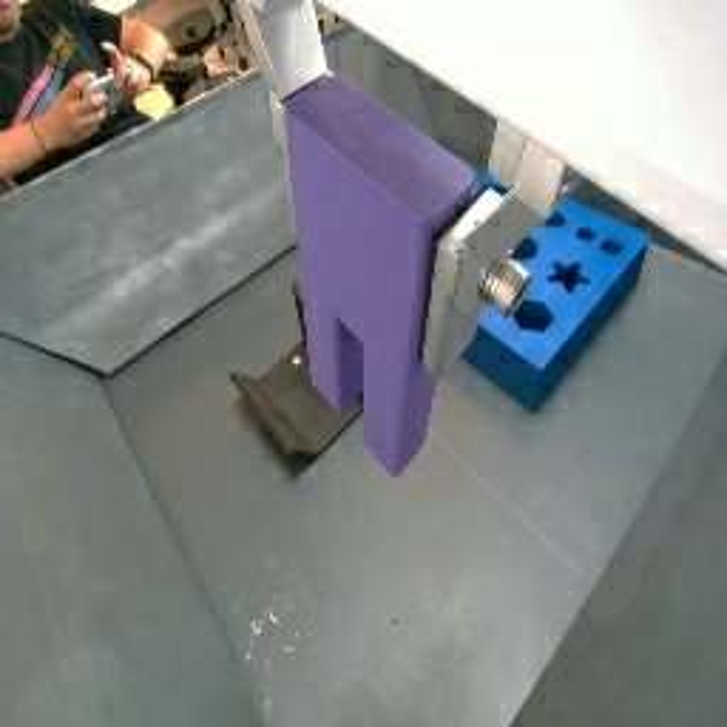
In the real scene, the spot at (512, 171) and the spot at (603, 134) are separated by three centimetres, point to point.
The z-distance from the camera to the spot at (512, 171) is ten centimetres.
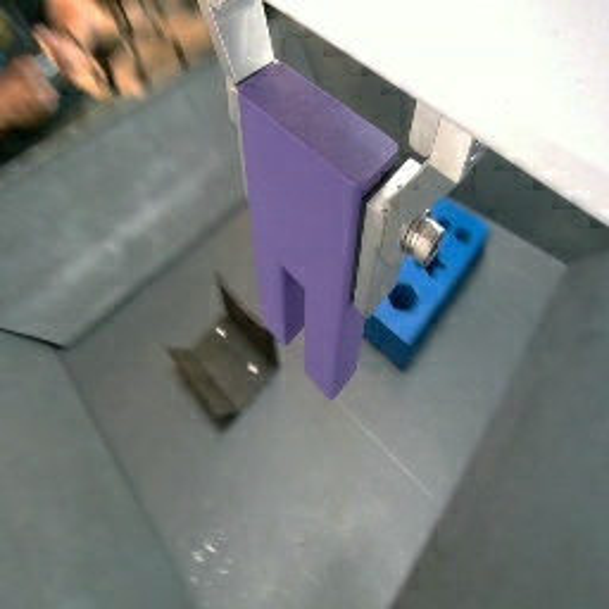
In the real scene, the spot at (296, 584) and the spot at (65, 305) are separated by forty-eight centimetres, point to point.
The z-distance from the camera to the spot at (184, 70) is seventy-one centimetres.
